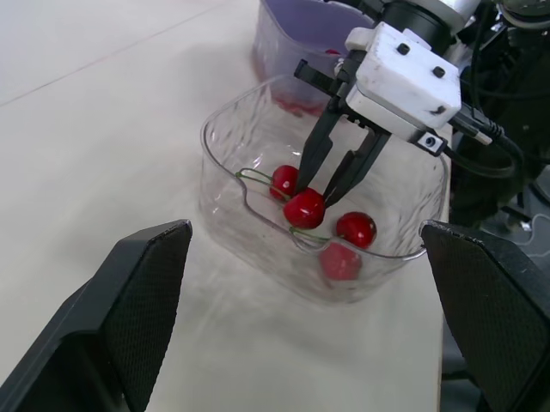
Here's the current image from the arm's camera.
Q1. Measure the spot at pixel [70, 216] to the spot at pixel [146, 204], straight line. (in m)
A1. About 0.048 metres.

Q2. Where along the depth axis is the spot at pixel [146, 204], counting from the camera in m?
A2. It's about 0.240 metres away.

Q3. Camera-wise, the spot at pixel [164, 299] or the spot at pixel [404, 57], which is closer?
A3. Going with the spot at pixel [164, 299].

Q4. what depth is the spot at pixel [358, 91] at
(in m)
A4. The spot at pixel [358, 91] sits about 0.156 metres away.

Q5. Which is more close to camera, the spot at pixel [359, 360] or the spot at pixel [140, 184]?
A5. Pretty sure it's the spot at pixel [359, 360].

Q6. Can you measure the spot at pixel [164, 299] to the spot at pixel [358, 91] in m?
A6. It's about 0.126 metres.

